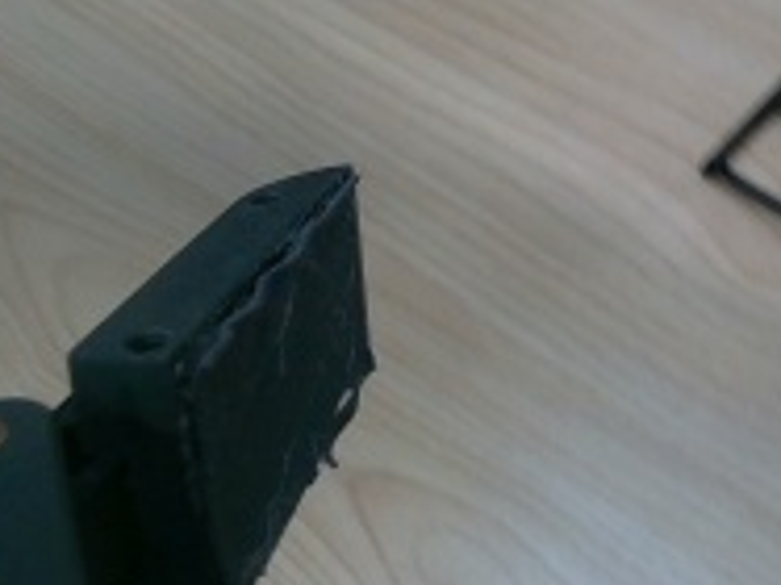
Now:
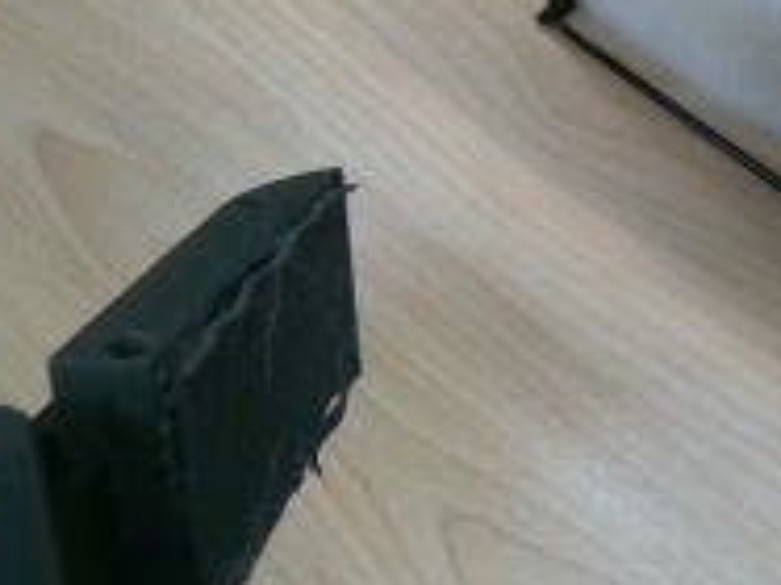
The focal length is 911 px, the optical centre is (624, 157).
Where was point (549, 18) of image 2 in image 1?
[714, 168]
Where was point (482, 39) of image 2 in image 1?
[644, 195]
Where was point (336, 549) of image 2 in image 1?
out of view
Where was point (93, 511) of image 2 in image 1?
on the gripper
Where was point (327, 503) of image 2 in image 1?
out of view
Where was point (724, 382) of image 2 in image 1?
out of view
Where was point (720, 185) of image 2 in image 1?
out of view
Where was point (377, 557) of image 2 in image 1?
out of view
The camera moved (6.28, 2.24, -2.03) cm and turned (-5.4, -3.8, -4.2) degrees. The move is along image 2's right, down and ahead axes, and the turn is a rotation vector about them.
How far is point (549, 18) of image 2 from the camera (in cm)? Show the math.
Match in image 1: (714, 168)
Lens distortion: small
With the camera's turn undone = (714, 168) rotated by (5.4, 3.8, 4.2) degrees = (778, 91)
Shift in x = 778 - 549 = 229 px
Pixels from centre = 778 - 624 = 154 px
Depth = (focal length × move right - pixels from centre × move ahead) / shift = (911 × 6.28 - 154 × (-2.03)) / 229 = (5721.08 - (-312.62)) / 229 = 6033.7 / 229 = 26.3 cm
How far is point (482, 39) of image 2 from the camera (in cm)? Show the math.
Match in image 1: (644, 195)
Lens distortion: small
With the camera's turn undone = (644, 195) rotated by (5.4, 3.8, 4.2) degrees = (705, 113)
Shift in x = 705 - 482 = 223 px
Pixels from centre = 705 - 624 = 81 px
Depth = (focal length × move right - pixels from centre × move ahead) / shift = (911 × 6.28 - 81 × (-2.03)) / 223 = (5721.08 - (-164.43)) / 223 = 5885.51 / 223 = 26.4 cm
